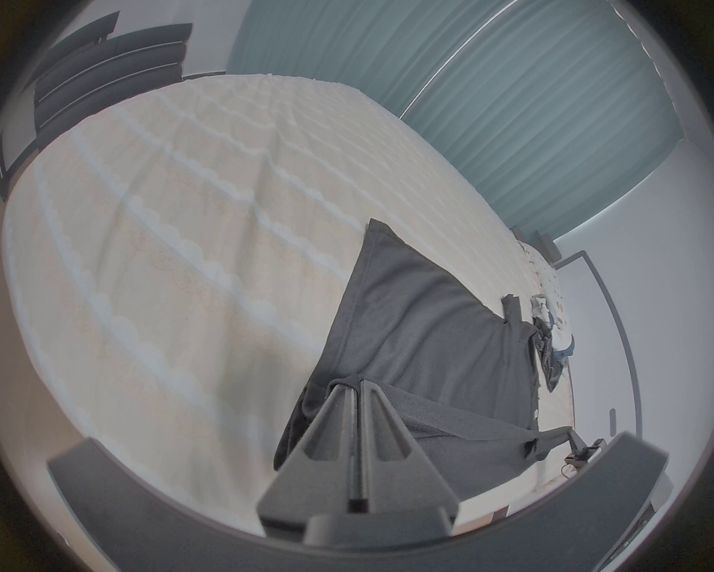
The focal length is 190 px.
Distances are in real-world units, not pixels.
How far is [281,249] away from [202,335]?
99mm

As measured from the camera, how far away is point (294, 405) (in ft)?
0.39

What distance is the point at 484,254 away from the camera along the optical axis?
483mm

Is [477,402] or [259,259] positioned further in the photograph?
[477,402]

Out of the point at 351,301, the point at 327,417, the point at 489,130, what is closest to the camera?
the point at 327,417

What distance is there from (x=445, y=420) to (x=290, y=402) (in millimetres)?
158

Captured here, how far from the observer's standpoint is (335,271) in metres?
0.19

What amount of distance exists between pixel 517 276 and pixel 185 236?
0.97 m

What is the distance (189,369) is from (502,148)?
1842mm

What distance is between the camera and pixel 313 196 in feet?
0.73

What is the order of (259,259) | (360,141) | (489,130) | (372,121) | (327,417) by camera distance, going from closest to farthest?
(327,417) → (259,259) → (360,141) → (372,121) → (489,130)

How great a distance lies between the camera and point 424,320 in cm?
21.6

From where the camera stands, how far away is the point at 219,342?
0.11 m

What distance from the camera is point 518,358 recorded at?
1.098 ft

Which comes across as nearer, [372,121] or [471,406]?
[471,406]

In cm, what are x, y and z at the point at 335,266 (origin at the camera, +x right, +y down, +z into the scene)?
(-2.2, -2.0, 19.5)

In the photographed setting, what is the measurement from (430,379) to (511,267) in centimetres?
72.8

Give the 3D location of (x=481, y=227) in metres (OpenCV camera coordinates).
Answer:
(0.452, -0.213, 0.605)

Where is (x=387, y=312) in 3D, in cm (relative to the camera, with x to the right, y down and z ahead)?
(3.2, 2.6, 19.4)

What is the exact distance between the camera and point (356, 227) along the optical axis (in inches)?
9.38

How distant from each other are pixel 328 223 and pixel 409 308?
0.13 metres

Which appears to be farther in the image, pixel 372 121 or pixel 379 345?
pixel 372 121

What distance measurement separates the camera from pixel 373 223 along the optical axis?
0.24m
